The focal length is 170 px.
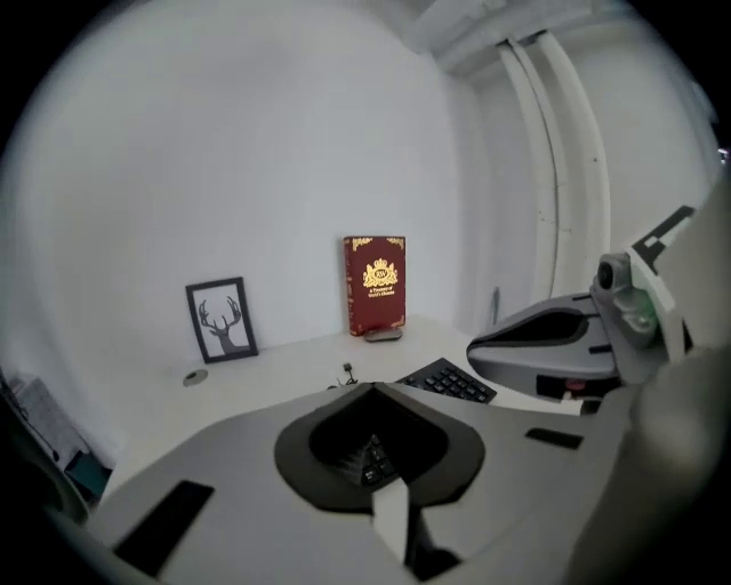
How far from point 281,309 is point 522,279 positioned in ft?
3.262

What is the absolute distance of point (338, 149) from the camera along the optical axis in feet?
1.314

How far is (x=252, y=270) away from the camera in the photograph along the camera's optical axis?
39.3cm

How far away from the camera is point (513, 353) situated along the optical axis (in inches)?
3.18

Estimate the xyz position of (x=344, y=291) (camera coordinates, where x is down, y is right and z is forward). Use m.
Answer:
(-0.008, -0.063, 0.506)

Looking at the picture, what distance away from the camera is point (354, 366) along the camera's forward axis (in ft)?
1.169

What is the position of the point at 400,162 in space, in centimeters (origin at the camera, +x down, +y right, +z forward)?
(-43.5, 11.4, 48.0)

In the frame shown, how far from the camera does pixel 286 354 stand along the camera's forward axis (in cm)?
41.0

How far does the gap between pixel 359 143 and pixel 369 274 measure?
404 millimetres

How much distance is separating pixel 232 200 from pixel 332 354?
1.520ft

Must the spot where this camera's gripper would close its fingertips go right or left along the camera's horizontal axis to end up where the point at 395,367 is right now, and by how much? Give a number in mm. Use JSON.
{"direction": "right", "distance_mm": 55}

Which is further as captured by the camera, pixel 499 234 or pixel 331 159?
pixel 499 234

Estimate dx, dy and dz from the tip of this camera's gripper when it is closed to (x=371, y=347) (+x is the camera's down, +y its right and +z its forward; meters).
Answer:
(0.083, 0.008, 0.318)

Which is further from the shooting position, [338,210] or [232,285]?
[338,210]

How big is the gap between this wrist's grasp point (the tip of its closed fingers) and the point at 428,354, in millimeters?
311

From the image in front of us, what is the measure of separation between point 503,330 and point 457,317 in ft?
2.421

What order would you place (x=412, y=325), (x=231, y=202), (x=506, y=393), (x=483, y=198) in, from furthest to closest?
1. (x=483, y=198)
2. (x=412, y=325)
3. (x=231, y=202)
4. (x=506, y=393)

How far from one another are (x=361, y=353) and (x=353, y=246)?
0.892 feet

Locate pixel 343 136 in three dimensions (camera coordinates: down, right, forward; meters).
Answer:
(-0.462, -0.065, 0.394)

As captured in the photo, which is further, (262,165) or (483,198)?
(483,198)

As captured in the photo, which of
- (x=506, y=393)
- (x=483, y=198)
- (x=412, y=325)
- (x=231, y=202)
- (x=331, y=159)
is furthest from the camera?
(x=483, y=198)

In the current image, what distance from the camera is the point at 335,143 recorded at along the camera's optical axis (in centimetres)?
39.2

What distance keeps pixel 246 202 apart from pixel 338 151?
289 millimetres

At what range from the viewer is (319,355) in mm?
402

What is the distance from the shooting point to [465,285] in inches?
28.46

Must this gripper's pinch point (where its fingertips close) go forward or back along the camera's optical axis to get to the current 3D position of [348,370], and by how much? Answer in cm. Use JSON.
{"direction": "forward", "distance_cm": 23.2}

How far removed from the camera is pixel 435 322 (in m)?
0.544
